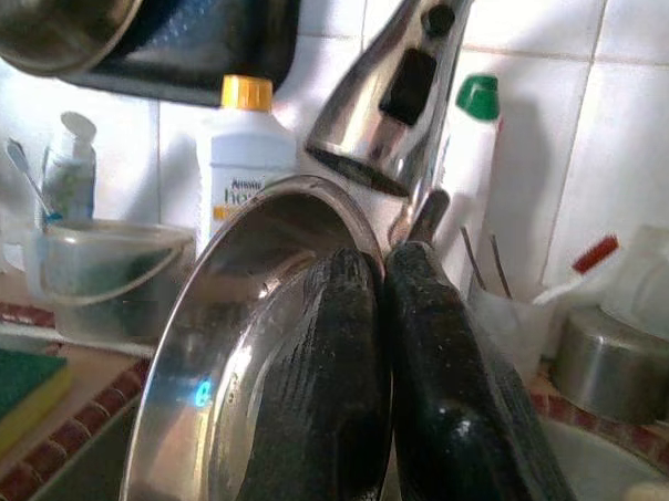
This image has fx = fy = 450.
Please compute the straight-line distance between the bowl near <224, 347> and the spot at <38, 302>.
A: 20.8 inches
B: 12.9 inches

B: 12.9 inches

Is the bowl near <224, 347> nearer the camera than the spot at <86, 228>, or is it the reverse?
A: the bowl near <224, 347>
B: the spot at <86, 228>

A: the bowl near <224, 347>

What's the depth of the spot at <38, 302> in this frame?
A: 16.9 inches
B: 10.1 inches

A: 16.9 inches

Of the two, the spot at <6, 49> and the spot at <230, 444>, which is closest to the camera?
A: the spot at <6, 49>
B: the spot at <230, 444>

B: the spot at <230, 444>

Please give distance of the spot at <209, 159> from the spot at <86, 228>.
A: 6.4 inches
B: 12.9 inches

A: 6.4 inches

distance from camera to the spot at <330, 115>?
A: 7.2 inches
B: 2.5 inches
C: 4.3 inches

A: 7.2 inches

